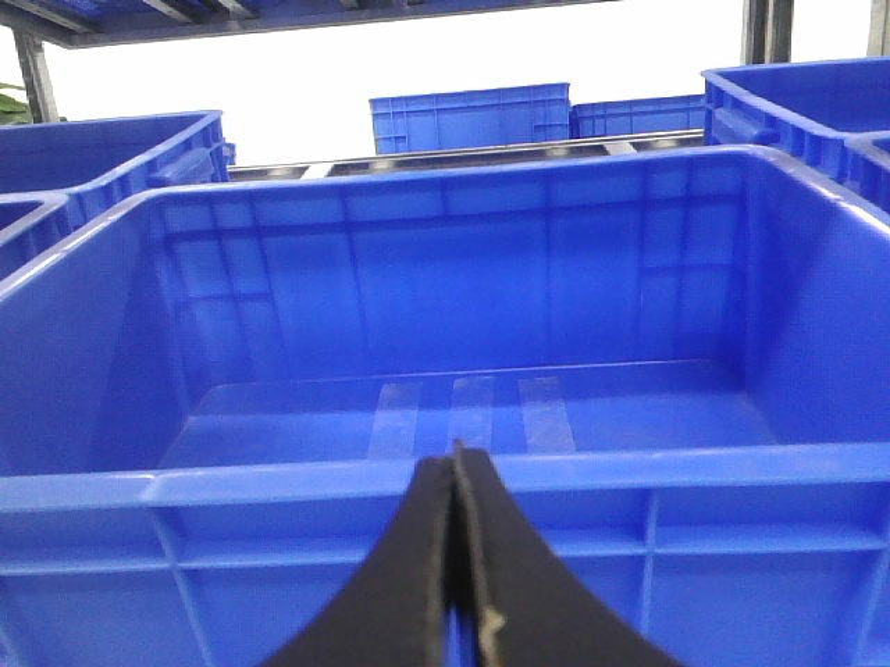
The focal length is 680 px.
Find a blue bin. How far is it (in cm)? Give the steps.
Location: (526, 114)
Edges: (373, 127), (569, 111)
Size in the image = sqrt((569 - 373)^2 + (127 - 111)^2) = 197 px
Physical size: about 42.9 cm
Distance = focal length * physical size / size in the image = 680 * 42.9 / 197 = 148.1 cm
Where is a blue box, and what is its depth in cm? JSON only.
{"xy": [657, 114], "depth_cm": 183.0}
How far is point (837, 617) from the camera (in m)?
0.211
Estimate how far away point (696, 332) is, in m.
0.513
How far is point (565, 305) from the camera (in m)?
0.505
